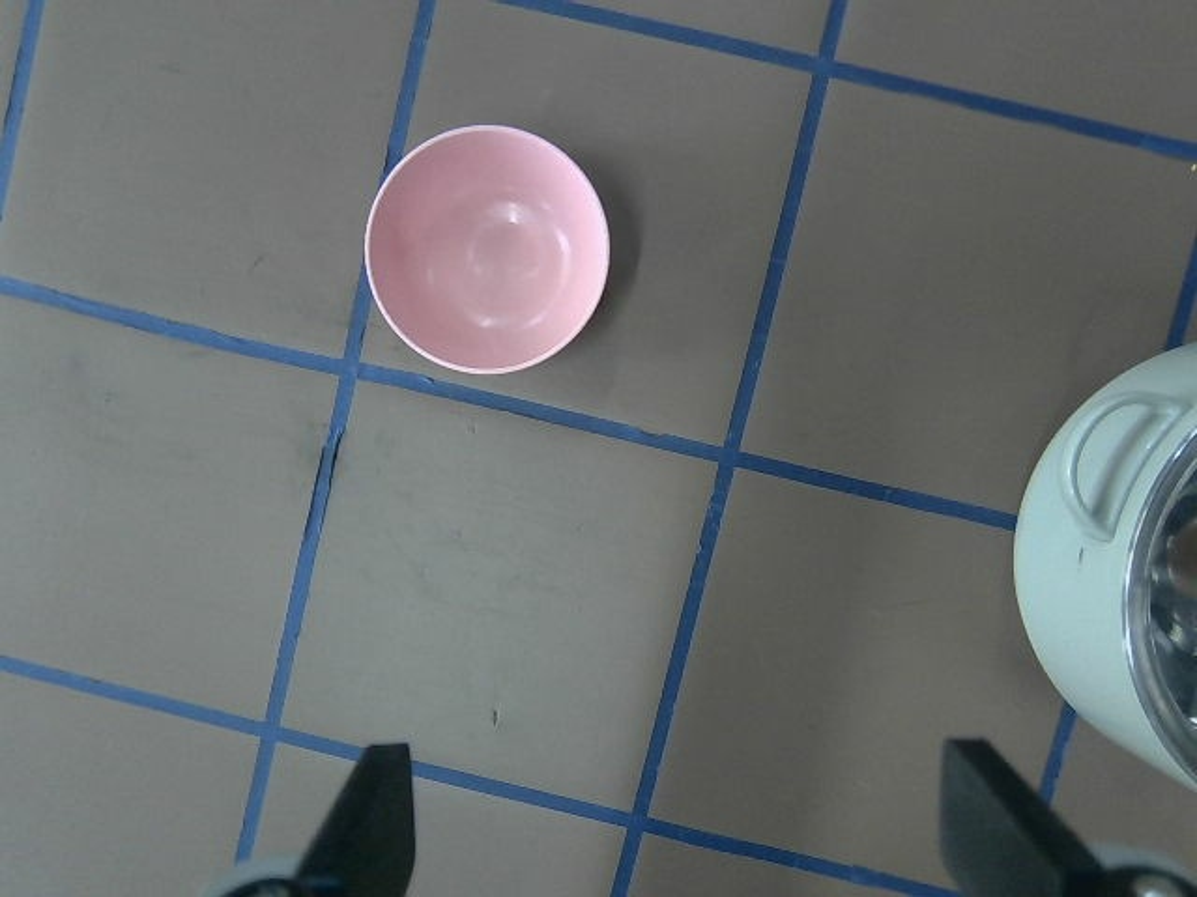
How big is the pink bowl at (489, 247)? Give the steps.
True size ≈ 13.4 cm
Edges: (487, 126), (487, 372)
Size in the image = 372 − 126 = 246 px
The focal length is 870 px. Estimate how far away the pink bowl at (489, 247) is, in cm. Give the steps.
Depth = focal length × true size ÷ size in the image = 870 × 13.4 ÷ 246 = 47.4 cm
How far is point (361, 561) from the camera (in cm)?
54.4
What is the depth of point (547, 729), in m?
0.545
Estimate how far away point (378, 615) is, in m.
0.546
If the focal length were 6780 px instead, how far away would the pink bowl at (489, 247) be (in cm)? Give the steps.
Depth = focal length × true size ÷ size in the image = 6780 × 13.4 ÷ 246 = 369.3 cm
